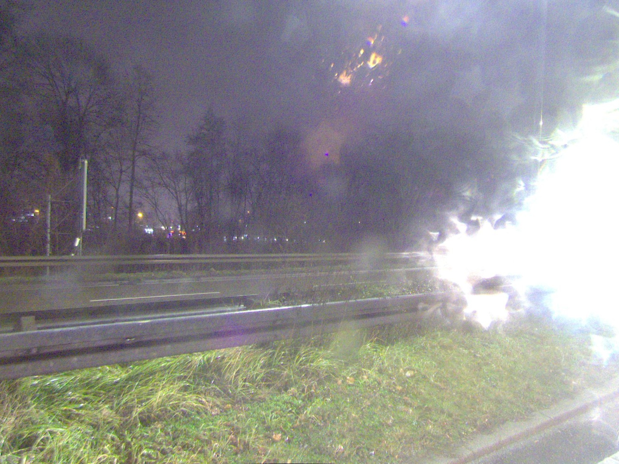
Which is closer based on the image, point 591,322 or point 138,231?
point 591,322

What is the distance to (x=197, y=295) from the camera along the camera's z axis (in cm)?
836

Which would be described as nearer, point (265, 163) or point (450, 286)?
point (450, 286)

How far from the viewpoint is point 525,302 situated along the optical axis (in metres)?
6.32

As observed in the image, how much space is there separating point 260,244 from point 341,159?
3401 centimetres

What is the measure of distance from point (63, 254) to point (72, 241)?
0.46 metres

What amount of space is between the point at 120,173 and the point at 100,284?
2839 centimetres

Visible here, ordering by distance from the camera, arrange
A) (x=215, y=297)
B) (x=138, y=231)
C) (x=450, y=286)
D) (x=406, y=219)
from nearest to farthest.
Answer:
1. (x=450, y=286)
2. (x=215, y=297)
3. (x=138, y=231)
4. (x=406, y=219)

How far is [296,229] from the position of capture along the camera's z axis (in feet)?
71.9

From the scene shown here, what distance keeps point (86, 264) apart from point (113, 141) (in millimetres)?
26660

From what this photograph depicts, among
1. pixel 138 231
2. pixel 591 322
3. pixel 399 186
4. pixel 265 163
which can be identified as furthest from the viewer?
pixel 265 163

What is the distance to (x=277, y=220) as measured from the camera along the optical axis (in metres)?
25.3

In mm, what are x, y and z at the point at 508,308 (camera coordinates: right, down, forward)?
(3053, 1137, 6002)

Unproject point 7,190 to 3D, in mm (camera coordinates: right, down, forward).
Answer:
(-10823, -1428, 13173)

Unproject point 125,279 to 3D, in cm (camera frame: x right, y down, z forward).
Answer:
(-589, 146, 1193)

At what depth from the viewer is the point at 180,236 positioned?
56.2 ft

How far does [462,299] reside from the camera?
5.07 metres

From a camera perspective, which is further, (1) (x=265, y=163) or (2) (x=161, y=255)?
(1) (x=265, y=163)

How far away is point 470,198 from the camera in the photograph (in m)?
49.5

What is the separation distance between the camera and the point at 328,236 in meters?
23.6

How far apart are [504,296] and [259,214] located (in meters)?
17.4

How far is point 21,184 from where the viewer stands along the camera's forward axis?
1377 cm

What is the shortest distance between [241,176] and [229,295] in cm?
2926
